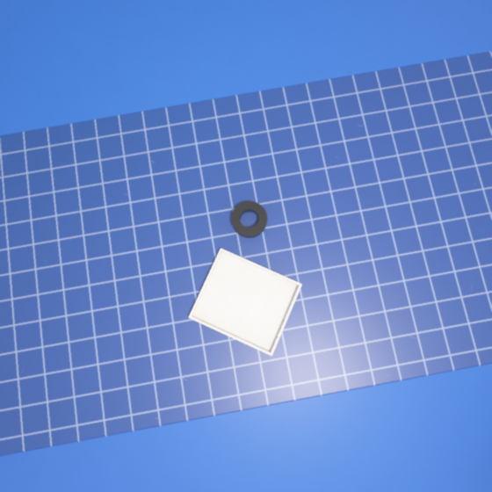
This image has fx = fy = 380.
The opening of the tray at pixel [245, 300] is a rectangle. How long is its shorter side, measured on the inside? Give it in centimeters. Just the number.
12
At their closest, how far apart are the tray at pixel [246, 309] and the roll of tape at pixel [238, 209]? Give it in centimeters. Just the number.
4
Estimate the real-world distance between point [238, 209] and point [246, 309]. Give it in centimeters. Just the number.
17
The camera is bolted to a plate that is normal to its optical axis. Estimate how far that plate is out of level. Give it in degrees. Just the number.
9
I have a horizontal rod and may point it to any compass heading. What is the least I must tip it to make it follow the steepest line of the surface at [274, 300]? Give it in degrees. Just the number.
0
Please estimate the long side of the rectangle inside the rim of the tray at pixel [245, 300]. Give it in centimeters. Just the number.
14
